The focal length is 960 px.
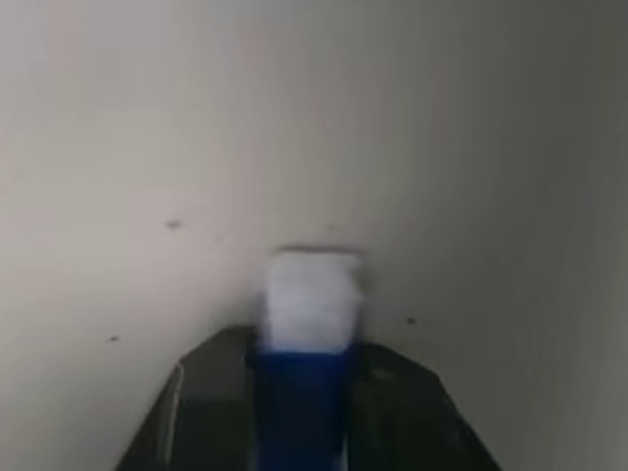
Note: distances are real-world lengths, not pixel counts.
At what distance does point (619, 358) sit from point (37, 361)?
0.075m

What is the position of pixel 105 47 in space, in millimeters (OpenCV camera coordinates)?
(-23, -20, 102)

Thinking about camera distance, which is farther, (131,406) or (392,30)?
(131,406)

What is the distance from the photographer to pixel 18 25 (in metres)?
0.100

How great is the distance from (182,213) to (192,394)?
0.021 metres

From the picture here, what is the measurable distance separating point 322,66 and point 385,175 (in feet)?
0.049

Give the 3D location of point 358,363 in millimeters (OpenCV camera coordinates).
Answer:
(5, 16, 120)

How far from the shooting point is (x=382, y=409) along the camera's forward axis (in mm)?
108

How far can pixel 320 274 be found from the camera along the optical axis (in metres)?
0.117

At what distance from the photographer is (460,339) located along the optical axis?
12.2 cm

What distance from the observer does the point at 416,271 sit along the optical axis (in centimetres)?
11.7

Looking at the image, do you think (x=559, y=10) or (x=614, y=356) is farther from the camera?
(x=614, y=356)

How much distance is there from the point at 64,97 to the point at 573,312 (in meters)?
0.066

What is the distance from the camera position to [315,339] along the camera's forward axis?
4.67 inches

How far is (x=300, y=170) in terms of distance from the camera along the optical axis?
110 millimetres

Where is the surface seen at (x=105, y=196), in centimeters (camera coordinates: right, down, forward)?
(-2.5, -0.5, 11.1)

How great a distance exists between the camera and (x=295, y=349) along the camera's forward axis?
11.9 centimetres

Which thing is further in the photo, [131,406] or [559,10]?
[131,406]

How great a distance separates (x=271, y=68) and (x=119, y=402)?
0.168ft

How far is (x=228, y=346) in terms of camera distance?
4.77 inches
